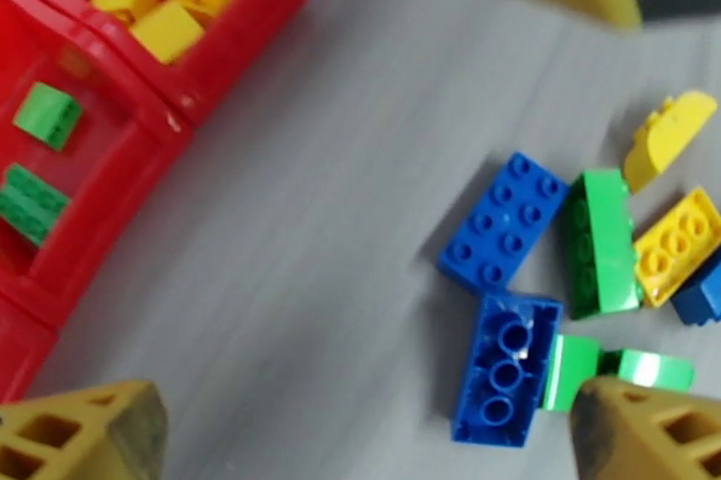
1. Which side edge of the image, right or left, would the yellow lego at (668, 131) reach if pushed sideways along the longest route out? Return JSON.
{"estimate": "left"}
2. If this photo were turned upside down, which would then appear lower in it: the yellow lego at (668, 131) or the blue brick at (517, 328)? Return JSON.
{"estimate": "the yellow lego"}
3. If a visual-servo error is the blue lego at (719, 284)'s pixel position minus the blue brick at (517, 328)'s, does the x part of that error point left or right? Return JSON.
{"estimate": "right"}
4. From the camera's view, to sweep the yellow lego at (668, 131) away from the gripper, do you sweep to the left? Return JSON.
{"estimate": "no"}
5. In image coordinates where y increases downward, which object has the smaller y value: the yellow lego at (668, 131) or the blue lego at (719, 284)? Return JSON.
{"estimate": "the yellow lego"}
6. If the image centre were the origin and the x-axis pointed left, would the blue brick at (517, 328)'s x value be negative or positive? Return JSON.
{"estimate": "negative"}
